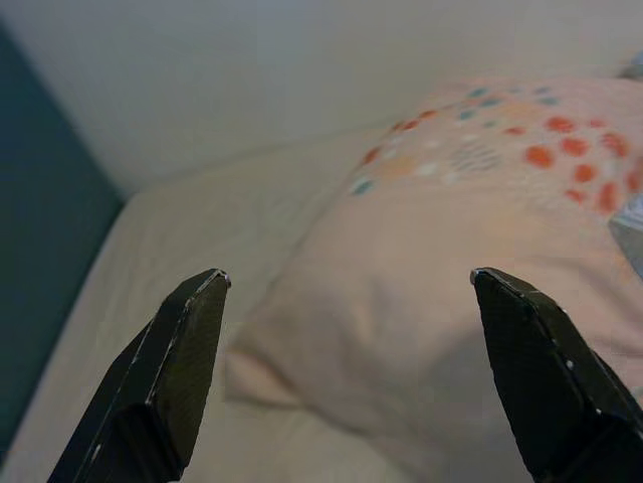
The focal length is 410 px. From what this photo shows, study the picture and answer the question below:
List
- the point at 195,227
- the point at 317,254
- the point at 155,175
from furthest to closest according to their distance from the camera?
1. the point at 155,175
2. the point at 195,227
3. the point at 317,254

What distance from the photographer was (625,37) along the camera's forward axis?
81.4 centimetres

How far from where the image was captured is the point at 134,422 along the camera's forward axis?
6.7cm

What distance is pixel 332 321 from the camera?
374 millimetres

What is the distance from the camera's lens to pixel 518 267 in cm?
33.6

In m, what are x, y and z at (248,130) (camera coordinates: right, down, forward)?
(-0.159, -0.226, 0.849)

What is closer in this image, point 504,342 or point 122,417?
point 122,417

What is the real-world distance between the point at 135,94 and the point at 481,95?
63.4cm

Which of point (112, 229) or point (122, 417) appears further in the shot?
point (112, 229)

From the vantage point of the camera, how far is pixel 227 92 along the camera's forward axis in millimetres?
802

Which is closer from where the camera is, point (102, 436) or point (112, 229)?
point (102, 436)

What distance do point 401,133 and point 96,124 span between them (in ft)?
2.074

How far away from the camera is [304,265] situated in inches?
16.42

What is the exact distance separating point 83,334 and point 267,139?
496 mm

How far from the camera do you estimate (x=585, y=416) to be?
0.066 m

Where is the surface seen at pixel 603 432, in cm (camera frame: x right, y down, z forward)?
(4.4, 3.0, 6.5)

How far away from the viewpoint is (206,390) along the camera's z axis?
94 mm

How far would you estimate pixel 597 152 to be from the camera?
0.419m

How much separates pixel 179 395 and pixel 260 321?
356 mm

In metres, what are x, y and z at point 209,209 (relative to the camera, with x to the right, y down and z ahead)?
(-0.225, -0.059, 0.796)

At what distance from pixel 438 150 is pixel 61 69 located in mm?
732

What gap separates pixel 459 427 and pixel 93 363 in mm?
514

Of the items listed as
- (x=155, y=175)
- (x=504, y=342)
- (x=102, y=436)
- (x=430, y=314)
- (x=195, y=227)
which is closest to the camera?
(x=102, y=436)
